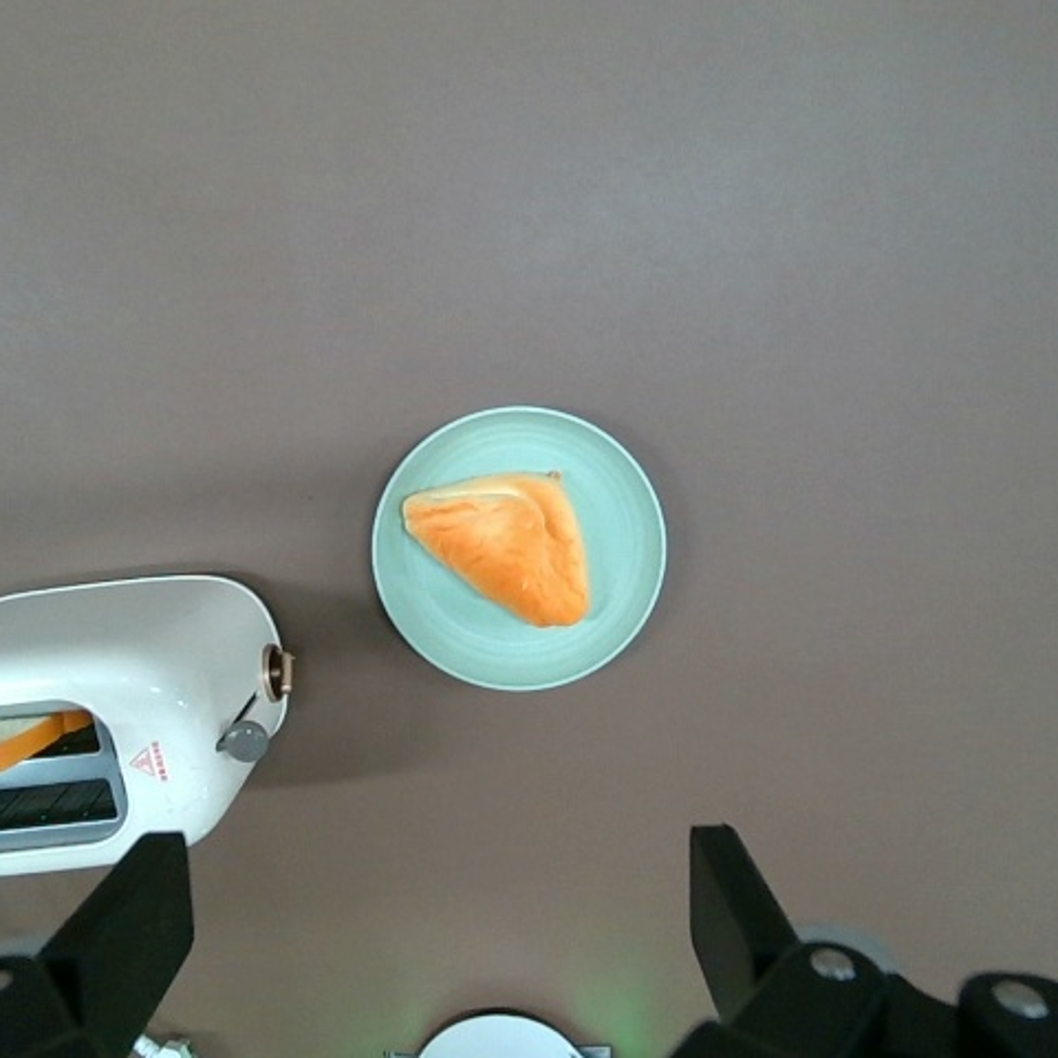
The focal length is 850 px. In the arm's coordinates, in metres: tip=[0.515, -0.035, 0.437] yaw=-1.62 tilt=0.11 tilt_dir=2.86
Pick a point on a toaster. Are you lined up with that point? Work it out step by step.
Toaster: pixel (175, 662)
Going straight down, the gripper lands at: (504, 462)
Gap right in the image ≈ -0.184 m
Gap up in the image ≈ -0.090 m
Image right, in the arm's axes = (cos(yaw), sin(yaw)) = (cos(-1.62), sin(-1.62)) = (-0.049, -0.999)
Image up, in the arm's axes = (-sin(yaw), cos(yaw)) = (0.999, -0.049)
Move = gap right × image right + gap up × image up = -0.184 × (-0.049, -0.999) + (-0.090) × (0.999, -0.049) = (-0.081, 0.188) m
Target = tip + move = (0.515, -0.035) + (-0.081, 0.188) = (0.434, 0.153) m
Distance to move = √((-0.081)² + 0.188²) = 0.205 m
Lined up (within 0.02 m)? 0.205 ≥ 0.02, so no
